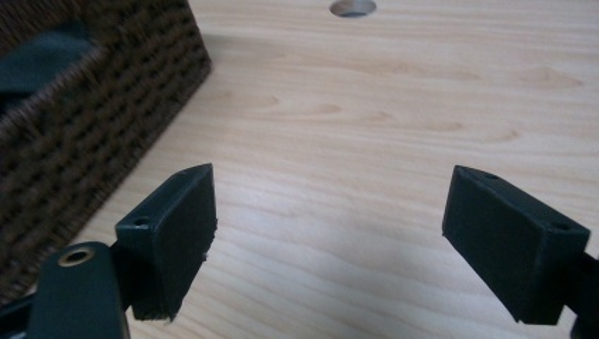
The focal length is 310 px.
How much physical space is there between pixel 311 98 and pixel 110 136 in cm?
14.1

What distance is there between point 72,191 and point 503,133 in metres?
0.265

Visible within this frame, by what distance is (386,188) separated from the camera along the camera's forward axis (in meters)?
0.182

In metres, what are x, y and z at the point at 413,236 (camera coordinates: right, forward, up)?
(0.060, 0.162, -0.036)

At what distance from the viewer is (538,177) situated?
175mm

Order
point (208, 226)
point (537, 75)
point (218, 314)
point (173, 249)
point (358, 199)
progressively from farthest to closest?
1. point (537, 75)
2. point (358, 199)
3. point (218, 314)
4. point (208, 226)
5. point (173, 249)

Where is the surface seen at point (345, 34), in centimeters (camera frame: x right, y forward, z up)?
(4.5, 29.5, 13.0)

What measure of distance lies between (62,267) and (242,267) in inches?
4.36

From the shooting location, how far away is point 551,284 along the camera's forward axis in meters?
0.066

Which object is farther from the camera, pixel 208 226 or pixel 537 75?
pixel 537 75

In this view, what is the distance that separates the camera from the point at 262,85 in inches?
10.16

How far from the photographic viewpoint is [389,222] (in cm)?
16.9

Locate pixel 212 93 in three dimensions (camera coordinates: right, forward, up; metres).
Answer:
(-0.073, 0.258, 0.063)

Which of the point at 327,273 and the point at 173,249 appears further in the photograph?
the point at 327,273

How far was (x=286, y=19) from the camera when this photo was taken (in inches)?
12.97

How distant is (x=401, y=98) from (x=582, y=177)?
0.382 ft

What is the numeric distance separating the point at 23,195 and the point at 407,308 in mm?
194

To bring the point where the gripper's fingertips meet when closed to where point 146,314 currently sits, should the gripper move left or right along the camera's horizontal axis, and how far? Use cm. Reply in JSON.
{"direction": "left", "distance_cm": 4.3}

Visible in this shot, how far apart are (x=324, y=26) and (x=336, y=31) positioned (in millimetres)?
18

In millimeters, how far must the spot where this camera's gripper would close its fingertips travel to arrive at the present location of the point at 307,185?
77

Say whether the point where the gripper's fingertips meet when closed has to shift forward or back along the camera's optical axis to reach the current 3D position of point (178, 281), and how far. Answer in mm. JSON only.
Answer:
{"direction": "back", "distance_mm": 40}

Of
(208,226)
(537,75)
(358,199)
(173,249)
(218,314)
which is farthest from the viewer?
(537,75)

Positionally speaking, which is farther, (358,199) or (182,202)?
(358,199)

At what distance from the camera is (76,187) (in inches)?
6.89

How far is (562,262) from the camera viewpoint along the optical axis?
0.064 meters

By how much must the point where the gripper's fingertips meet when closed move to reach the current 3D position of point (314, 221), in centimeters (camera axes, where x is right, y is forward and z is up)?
(0.0, 6.2, -2.3)

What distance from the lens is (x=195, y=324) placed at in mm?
147
